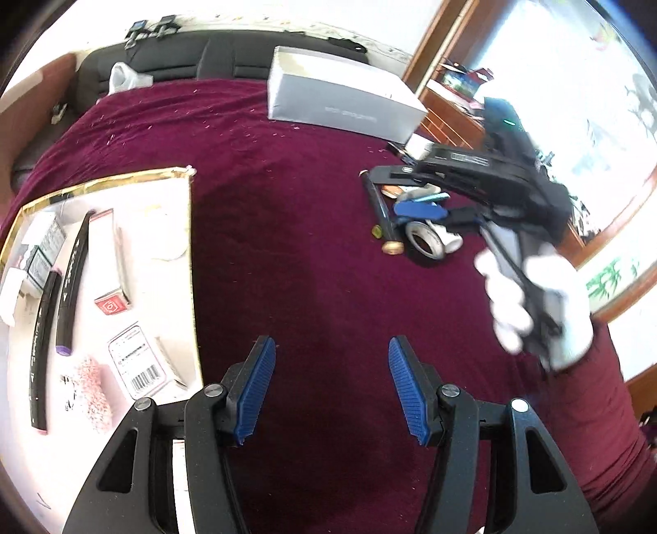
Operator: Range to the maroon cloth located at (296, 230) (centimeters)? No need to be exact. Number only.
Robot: 25
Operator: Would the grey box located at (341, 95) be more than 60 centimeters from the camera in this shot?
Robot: No.
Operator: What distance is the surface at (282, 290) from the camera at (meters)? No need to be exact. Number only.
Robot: 0.21
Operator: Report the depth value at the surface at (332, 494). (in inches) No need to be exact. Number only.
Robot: 5
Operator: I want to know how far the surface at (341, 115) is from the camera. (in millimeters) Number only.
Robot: 385
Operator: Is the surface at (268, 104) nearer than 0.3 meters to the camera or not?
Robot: No.
